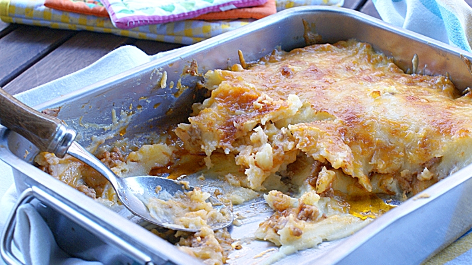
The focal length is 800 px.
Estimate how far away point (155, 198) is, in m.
0.59
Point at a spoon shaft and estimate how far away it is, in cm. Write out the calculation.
Location: (93, 163)
Endpoints: (70, 145), (119, 186)
Apparent size = √((119 - 70)² + (186 - 145)²) = 64 px
Physical size ≈ 4.5 cm
Distance from the camera = focal length × physical size / apparent size = 800 × 4.5 / 64 = 56.2 cm
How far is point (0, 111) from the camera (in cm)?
53.7
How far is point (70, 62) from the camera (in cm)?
77.3
